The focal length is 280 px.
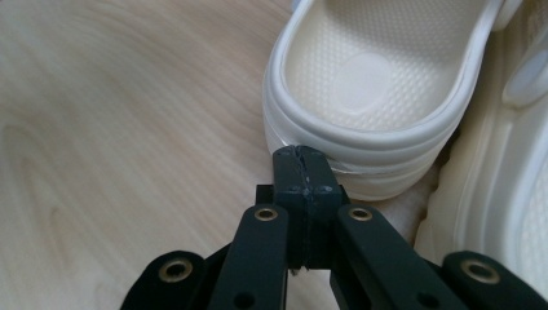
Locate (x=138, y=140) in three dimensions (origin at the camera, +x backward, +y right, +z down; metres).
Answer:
(-0.183, -0.088, -0.009)

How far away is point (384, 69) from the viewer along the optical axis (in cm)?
15.1

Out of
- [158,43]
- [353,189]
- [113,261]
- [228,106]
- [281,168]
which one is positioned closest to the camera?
[281,168]

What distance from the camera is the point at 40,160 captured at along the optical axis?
185mm

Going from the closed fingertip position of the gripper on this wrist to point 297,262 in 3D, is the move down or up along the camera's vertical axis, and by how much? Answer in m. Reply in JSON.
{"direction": "down", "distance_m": 0.024}

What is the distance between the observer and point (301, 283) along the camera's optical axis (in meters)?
0.132

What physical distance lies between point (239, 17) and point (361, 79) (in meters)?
0.128

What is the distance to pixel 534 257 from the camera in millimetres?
84

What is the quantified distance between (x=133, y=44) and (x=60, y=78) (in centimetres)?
6.2

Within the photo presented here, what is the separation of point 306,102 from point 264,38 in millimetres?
99

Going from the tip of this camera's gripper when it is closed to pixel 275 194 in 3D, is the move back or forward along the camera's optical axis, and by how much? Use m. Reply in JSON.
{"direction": "back", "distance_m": 0.033}

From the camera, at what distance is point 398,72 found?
14.6 cm

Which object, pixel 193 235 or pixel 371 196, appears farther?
pixel 193 235

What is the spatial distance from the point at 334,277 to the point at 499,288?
0.037 m

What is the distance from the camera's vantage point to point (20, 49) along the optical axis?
0.242m

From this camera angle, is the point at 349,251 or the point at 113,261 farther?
the point at 113,261

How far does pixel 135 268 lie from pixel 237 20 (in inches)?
7.53

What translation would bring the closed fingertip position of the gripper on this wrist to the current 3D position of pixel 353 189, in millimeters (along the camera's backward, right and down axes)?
(-10, 26, 8)

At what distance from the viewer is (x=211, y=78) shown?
0.657 feet

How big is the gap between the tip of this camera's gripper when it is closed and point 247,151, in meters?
0.062

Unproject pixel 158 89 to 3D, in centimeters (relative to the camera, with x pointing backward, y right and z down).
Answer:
(-20.1, -8.3, -4.7)

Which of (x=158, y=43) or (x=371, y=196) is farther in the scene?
(x=158, y=43)

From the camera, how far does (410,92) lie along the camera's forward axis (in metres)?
0.134

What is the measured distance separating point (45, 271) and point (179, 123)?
0.109 meters

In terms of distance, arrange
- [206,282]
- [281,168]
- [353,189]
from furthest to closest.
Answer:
1. [353,189]
2. [281,168]
3. [206,282]

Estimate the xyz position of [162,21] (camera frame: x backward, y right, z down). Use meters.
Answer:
(-0.237, -0.094, -0.113)

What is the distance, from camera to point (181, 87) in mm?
200
